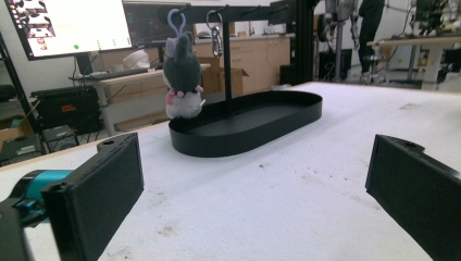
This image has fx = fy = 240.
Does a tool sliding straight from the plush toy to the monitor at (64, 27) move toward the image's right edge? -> no
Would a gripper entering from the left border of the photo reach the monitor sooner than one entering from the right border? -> yes
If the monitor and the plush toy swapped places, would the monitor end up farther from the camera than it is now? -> no
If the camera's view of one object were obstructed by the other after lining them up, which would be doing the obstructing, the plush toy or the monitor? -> the plush toy
